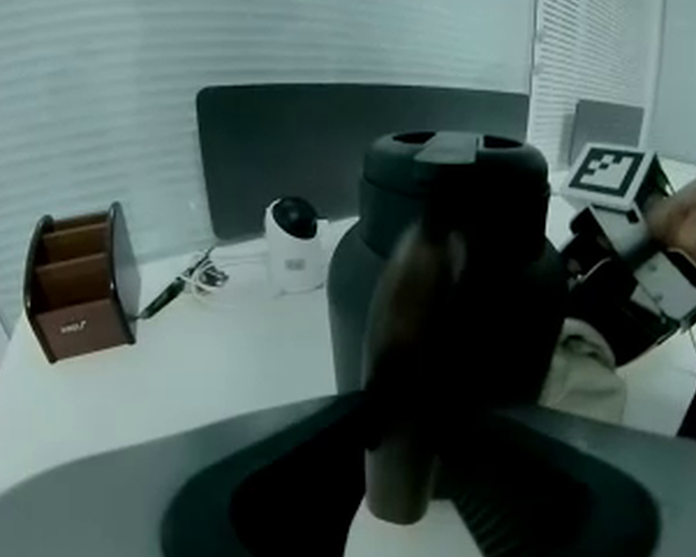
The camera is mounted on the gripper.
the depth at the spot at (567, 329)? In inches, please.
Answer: 8.9
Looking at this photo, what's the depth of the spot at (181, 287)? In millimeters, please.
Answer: 463
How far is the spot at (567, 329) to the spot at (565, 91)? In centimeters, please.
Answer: 104.9
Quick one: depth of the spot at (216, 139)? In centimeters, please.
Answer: 48.7
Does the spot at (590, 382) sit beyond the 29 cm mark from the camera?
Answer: no
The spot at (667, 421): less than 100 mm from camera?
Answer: no
